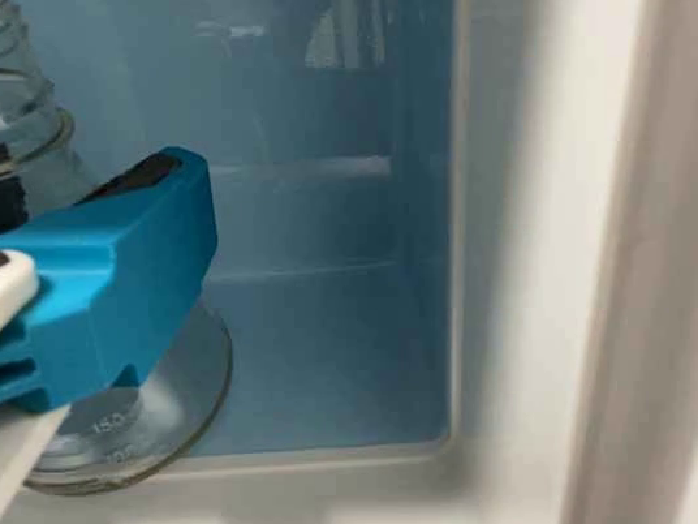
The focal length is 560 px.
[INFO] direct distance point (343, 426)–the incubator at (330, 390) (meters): 0.020
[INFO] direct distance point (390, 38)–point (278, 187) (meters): 0.087
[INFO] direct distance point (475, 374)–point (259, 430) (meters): 0.087
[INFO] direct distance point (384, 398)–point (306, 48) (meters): 0.153
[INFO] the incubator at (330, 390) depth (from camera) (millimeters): 221
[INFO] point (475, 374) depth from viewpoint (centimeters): 15.7
